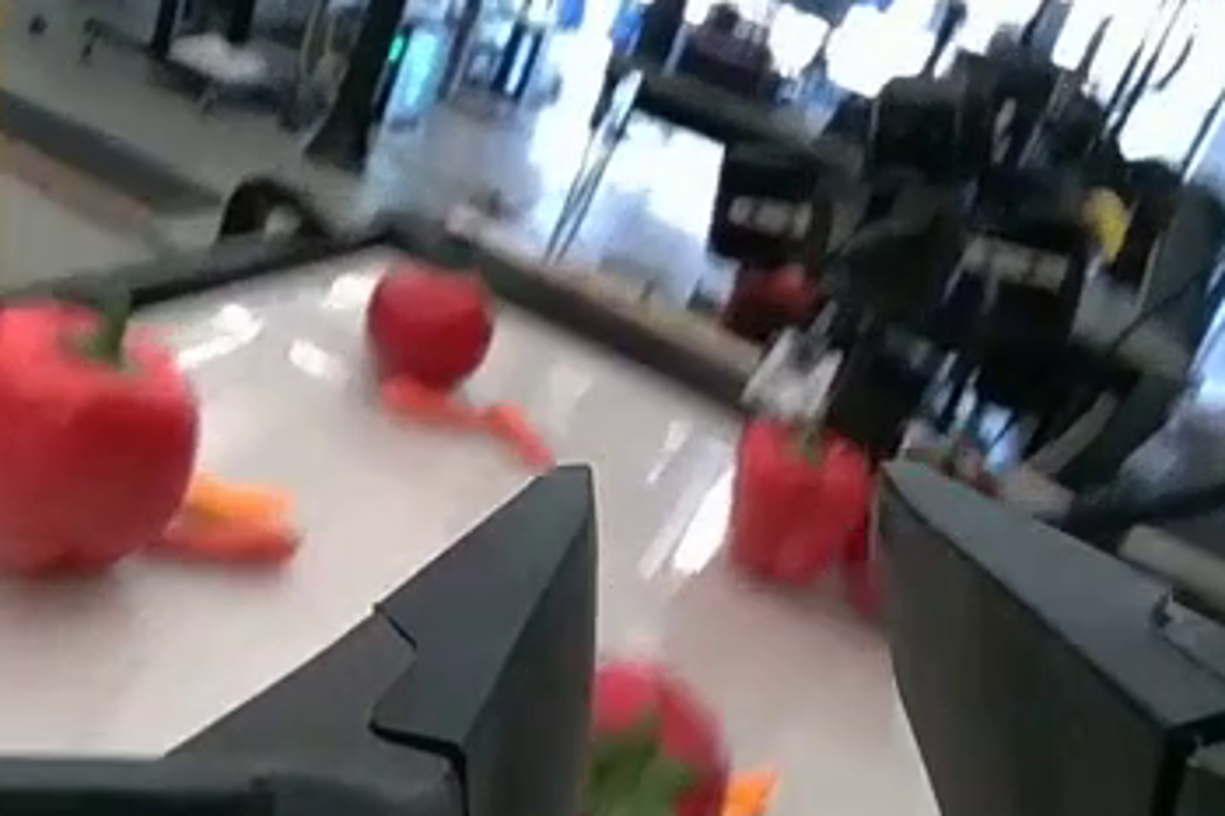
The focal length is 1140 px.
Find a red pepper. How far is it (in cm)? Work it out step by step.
Location: (71, 415)
Edge pixels: (71, 306), (71, 569)
Apparent span = 569 - 306 = 263 px
True span: about 8.4 cm
Distance from the camera = focal length * true span / apparent span = 1140 * 8.4 / 263 = 36.4 cm
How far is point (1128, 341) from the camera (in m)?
1.288
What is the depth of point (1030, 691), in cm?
7.4
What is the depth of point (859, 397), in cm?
74.3
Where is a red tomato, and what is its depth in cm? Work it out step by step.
Location: (428, 320)
Edge pixels: (370, 317), (487, 339)
Apparent span = sqrt((487 - 370)^2 + (339 - 317)^2) = 119 px
True span: about 6.2 cm
Distance from the camera = focal length * true span / apparent span = 1140 * 6.2 / 119 = 59.4 cm
